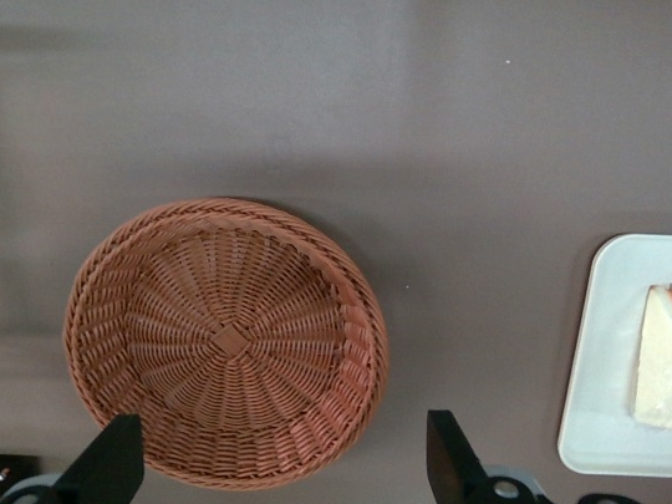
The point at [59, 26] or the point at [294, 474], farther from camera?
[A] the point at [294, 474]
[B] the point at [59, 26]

A

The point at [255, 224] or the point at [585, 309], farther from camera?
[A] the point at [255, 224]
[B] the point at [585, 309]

B

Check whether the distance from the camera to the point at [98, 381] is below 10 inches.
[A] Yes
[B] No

B

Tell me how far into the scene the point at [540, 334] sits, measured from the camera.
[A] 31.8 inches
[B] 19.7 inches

B

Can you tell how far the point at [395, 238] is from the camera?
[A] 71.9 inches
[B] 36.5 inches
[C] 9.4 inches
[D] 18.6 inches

D

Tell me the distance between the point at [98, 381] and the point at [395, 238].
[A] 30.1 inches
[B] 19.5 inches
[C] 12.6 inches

C

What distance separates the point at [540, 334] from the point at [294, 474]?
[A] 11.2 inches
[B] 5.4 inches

A

